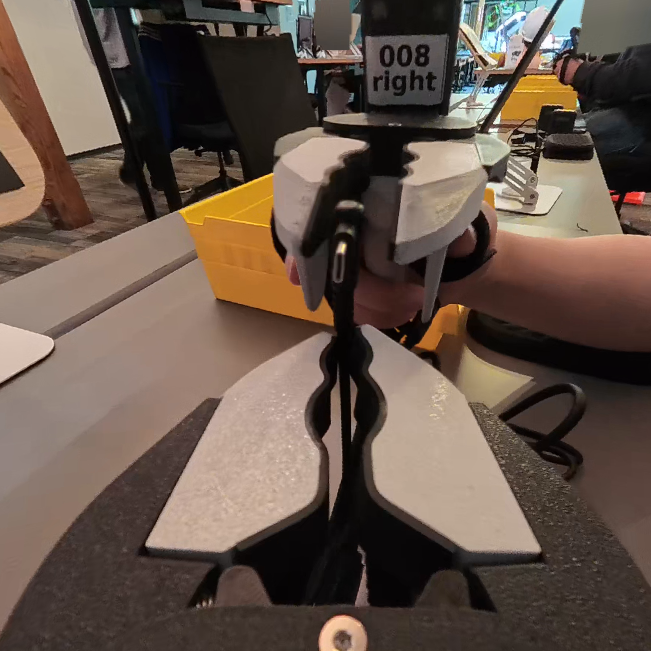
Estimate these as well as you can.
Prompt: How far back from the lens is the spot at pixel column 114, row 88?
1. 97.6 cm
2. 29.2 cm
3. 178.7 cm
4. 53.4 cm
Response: 3.

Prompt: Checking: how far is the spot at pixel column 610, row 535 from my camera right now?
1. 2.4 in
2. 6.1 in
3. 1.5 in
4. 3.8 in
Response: 1.

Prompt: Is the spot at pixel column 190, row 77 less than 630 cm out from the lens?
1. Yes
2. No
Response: 1.

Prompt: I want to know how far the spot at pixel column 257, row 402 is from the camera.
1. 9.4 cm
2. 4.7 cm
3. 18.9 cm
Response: 1.

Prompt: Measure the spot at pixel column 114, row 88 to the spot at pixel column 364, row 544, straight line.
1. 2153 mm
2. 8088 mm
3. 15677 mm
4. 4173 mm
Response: 1.

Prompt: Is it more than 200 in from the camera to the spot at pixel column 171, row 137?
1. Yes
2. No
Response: 2.

